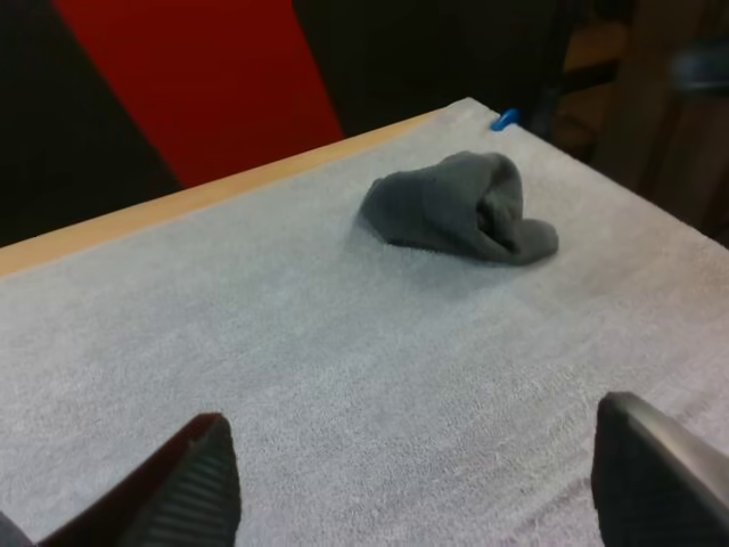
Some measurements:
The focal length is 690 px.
Operator: Which object has the greater depth, the point at column 145, row 197 or the point at column 319, row 491? Answer in JSON.
Robot: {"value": "point at column 145, row 197"}
Operator: What distance is the point at column 653, row 156 from the camera at in cm? Answer in JSON.
Robot: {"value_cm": 137.8}
Operator: From the camera's viewpoint, is the point at column 9, row 106 closer in than the point at column 190, row 227? Answer in JSON.
Robot: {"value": false}
Operator: Which object has the greater depth, the point at column 300, row 527 or the point at column 175, row 165? Answer in JSON.
Robot: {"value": "point at column 175, row 165"}
Operator: Estimate how far the point at column 653, row 156 lies from the point at column 9, row 106 in the physical scene. I need it in cm. Answer in JSON.
Robot: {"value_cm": 112.2}
